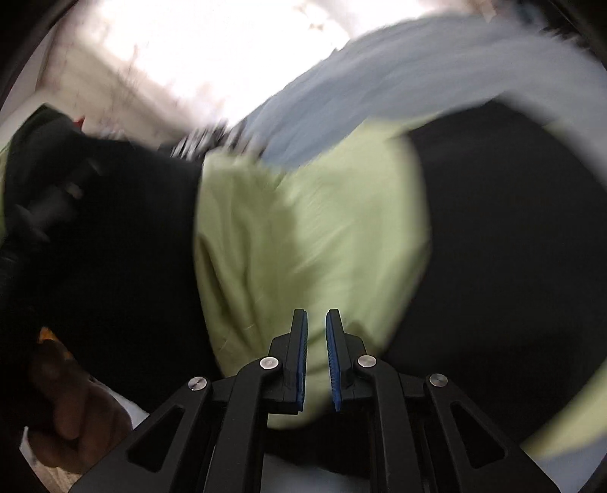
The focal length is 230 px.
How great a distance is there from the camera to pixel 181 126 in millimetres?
1493

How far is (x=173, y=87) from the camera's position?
47.36 inches

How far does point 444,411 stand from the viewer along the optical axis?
0.045 metres

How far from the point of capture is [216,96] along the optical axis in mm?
1350

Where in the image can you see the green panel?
(304,235)

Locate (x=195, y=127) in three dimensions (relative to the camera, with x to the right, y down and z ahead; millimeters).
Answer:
(-895, -1045, 1530)

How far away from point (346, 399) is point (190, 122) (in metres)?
2.046

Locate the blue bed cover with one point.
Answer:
(417, 68)

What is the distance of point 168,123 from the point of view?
143.9 cm

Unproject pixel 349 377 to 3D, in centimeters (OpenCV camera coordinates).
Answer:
(1.3, 3.8, 6.8)

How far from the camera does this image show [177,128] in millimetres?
1499

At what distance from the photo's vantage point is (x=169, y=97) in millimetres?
1260

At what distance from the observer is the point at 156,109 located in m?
1.298
